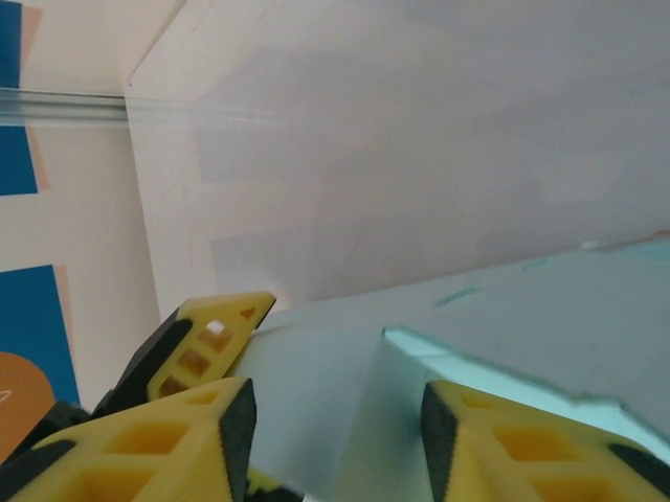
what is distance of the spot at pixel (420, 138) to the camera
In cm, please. About 20.5 cm from the camera.
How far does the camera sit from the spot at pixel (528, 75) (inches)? That's 6.3 in.
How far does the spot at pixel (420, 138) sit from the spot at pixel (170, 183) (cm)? It's about 40.3 cm.
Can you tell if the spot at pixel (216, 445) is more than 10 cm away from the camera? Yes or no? no
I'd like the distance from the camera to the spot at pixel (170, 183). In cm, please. The spot at pixel (170, 183) sits about 52.0 cm away.
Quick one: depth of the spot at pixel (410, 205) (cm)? Roughly 21.7 cm.
